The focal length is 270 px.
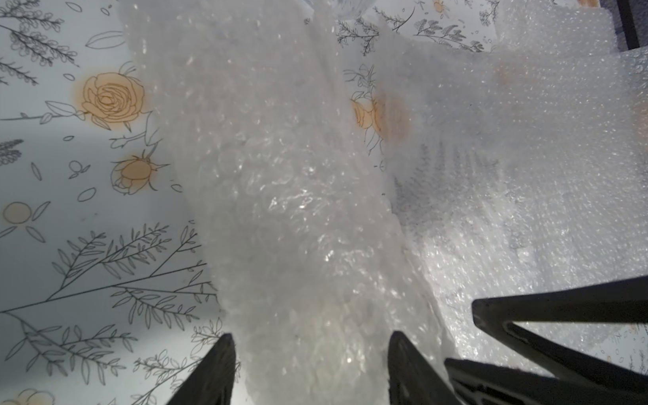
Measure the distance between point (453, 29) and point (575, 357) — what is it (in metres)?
0.274

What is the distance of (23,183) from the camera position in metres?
0.112

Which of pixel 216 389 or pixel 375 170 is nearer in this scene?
pixel 216 389

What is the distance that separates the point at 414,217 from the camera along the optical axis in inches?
8.56

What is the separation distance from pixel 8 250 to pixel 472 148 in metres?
0.322

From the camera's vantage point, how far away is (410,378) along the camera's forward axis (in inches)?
2.93

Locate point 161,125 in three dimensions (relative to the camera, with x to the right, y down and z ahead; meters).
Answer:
(-0.090, -0.040, 0.140)

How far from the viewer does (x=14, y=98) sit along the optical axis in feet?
0.370

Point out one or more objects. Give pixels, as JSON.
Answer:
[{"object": "roll", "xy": [285, 204]}]

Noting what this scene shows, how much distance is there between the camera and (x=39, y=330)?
11.0 cm

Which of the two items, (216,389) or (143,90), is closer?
(216,389)

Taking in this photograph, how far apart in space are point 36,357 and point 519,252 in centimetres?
34.5

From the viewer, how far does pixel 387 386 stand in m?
0.176

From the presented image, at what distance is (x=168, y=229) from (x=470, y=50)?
319mm

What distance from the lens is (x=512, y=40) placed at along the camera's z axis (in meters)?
0.309

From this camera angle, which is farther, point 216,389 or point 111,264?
point 111,264

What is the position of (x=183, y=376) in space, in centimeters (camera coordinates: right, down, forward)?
(-7.2, 8.2, 13.3)

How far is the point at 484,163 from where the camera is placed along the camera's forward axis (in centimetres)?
26.3
